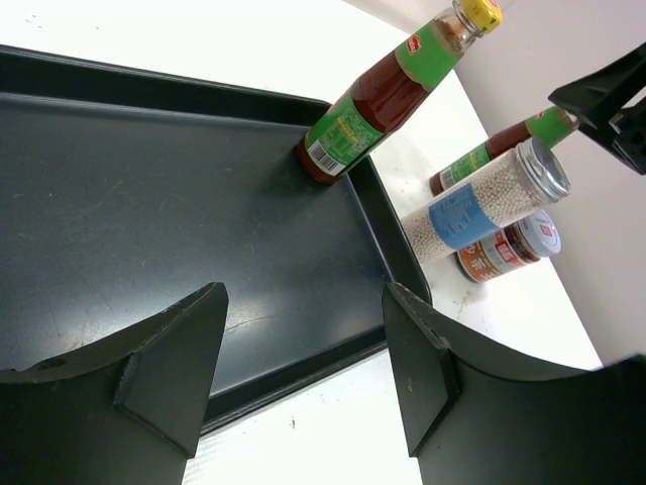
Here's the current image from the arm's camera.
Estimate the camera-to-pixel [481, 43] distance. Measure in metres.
0.768m.
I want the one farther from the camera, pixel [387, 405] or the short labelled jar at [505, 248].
The short labelled jar at [505, 248].
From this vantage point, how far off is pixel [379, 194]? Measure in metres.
0.388m.
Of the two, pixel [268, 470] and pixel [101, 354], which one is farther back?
Pixel [268, 470].
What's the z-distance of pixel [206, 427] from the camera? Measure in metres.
0.205m.
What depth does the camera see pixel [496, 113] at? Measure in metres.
0.754m.
